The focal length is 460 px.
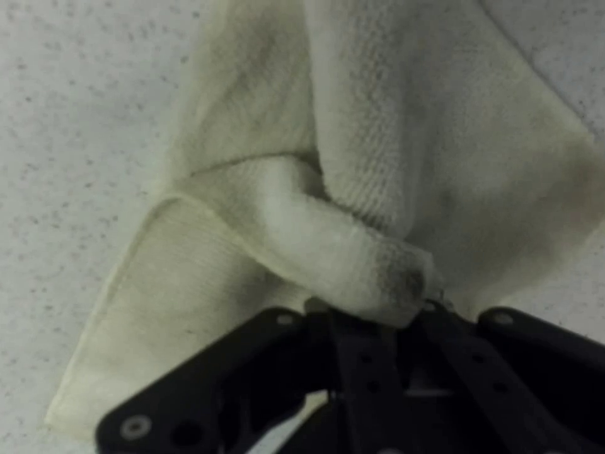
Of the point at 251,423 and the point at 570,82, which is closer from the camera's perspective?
the point at 251,423

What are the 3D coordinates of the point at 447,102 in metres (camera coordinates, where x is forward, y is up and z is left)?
(0.160, 0.042, -0.049)

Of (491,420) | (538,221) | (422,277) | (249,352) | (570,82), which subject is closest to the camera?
(491,420)

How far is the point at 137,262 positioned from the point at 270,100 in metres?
0.073

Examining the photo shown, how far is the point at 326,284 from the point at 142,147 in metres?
0.074

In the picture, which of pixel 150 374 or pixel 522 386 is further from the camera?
pixel 150 374

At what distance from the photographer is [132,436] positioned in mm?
81

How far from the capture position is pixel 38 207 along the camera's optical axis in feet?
0.489

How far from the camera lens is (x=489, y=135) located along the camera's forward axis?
0.561 feet

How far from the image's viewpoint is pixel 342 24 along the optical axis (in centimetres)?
13.0

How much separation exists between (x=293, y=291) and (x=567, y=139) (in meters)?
0.118

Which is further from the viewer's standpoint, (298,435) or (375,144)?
(375,144)

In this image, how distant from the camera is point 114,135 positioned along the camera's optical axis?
0.143 meters

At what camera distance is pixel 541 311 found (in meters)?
0.231

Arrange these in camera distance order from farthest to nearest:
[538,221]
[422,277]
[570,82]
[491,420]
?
[538,221], [570,82], [422,277], [491,420]

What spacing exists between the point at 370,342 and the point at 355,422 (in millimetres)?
29

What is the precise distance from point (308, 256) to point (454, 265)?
8.7 cm

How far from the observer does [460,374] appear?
95mm

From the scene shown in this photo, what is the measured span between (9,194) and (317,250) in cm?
10.2

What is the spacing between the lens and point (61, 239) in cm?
15.7

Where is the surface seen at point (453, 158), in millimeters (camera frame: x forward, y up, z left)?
(171, 25, -54)

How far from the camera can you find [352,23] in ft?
0.425

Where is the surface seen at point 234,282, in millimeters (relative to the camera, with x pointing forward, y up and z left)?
(160, -19, 24)
